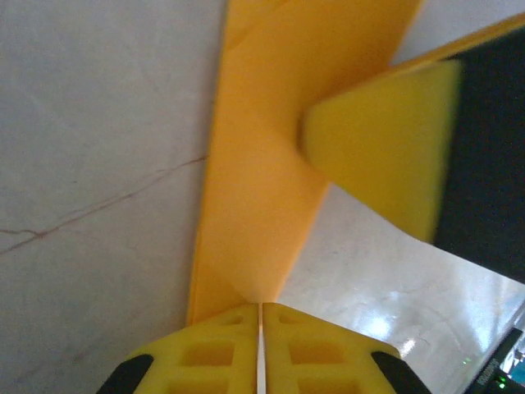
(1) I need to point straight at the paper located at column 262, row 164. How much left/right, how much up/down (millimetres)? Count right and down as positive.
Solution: (1, -43)
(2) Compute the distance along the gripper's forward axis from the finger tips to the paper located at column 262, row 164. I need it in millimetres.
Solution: 12
